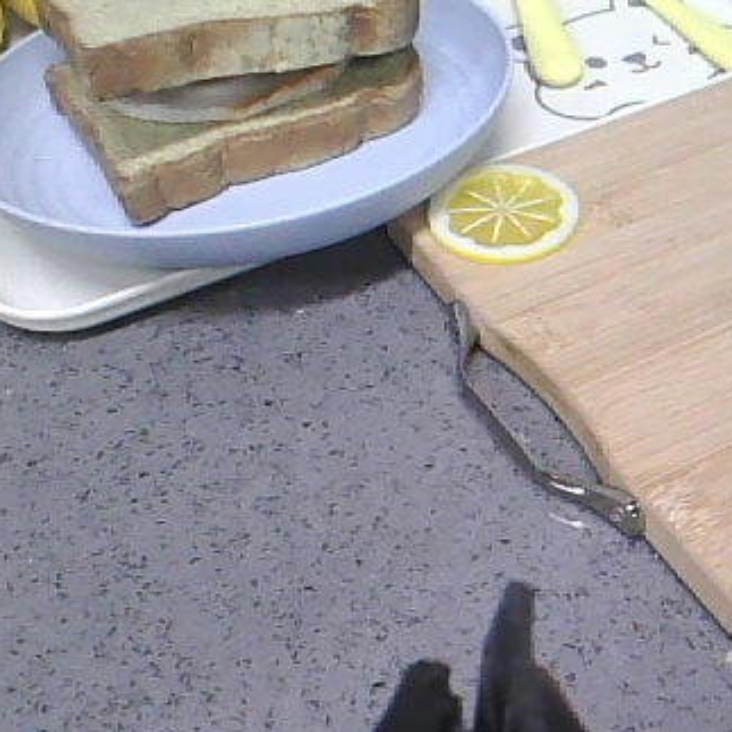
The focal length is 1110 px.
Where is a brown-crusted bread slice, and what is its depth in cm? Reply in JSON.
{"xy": [162, 168], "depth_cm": 41.9}
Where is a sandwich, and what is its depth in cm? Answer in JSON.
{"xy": [193, 100], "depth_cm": 42.9}
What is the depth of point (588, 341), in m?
0.376
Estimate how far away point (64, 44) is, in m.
0.409
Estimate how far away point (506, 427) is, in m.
0.361
